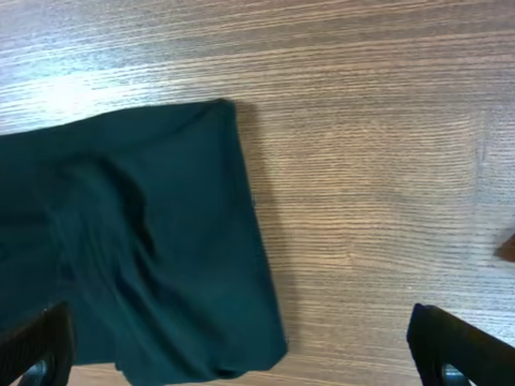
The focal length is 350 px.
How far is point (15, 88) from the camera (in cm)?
26.5
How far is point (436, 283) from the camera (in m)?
0.228
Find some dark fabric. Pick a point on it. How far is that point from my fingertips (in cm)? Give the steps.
Where the fingertips would meet: pixel (248, 320), depth ~ 9.5 cm
Dark fabric: pixel (87, 212), depth ~ 25.7 cm
Forward = object depth - fingertip depth = 25.7 - 9.5 = 16.2 cm
Right of the fingertips ~ -12.0 cm
Down from the fingertips ~ -2.0 cm
Straight-line distance = sqrt(forward**2 + right**2 + down**2) = sqrt(16.2**2 + (-12.0)**2 + (-2.0)**2) = 20.3 cm
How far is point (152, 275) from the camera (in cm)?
25.4
